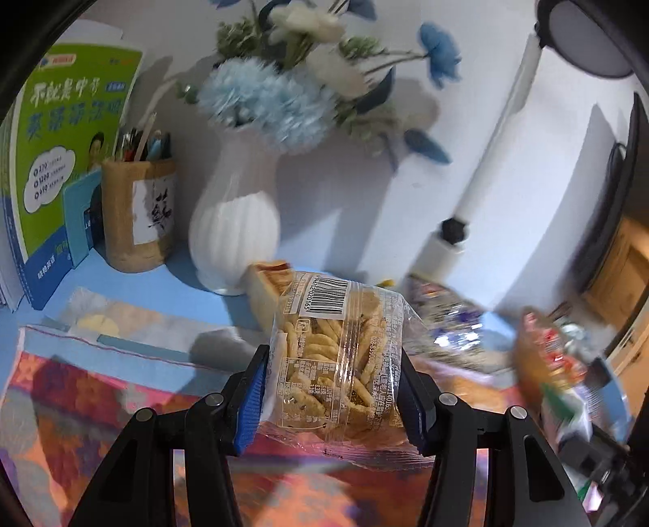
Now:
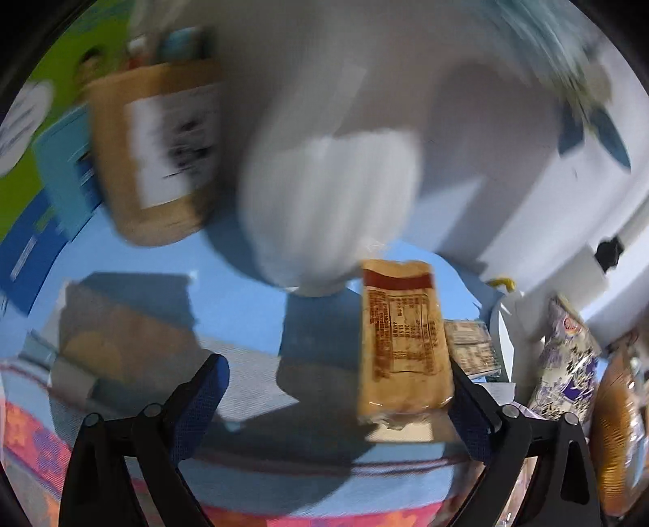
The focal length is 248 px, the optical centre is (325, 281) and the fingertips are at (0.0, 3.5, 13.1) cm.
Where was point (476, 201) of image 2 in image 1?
[340, 225]
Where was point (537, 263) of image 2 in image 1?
[405, 261]
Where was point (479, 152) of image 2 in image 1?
[334, 192]
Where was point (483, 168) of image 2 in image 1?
[339, 202]
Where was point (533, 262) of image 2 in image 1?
[402, 261]
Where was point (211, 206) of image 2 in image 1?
[170, 249]
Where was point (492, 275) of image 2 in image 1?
[376, 280]
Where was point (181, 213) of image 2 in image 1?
[154, 250]
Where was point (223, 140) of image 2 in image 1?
[176, 207]
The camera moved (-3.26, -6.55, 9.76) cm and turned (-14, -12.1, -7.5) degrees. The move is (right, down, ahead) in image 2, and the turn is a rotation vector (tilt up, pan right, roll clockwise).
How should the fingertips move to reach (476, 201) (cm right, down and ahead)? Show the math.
Same point in image 1: (340, 225)
Lens distortion: too large to triangulate
Depth: about 17.5 cm
Right of the camera: about 12.9 cm
Down from the camera: about -6.8 cm
From the fingertips = (right, down, depth) - fingertips = (12.9, -6.8, 17.5) - (0.0, 3.5, 13.1) = (12.9, -10.3, 4.4) cm
Between the fingers? no
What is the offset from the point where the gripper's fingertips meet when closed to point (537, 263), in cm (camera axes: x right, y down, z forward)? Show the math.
Same point in image 1: (405, 261)
Lens distortion: too large to triangulate
Depth: about 20.3 cm
Right of the camera: about 23.8 cm
Down from the camera: about -2.1 cm
From the fingertips = (right, down, depth) - fingertips = (23.8, -2.1, 20.3) - (0.0, 3.5, 13.1) = (23.8, -5.6, 7.2) cm
Between the fingers? no
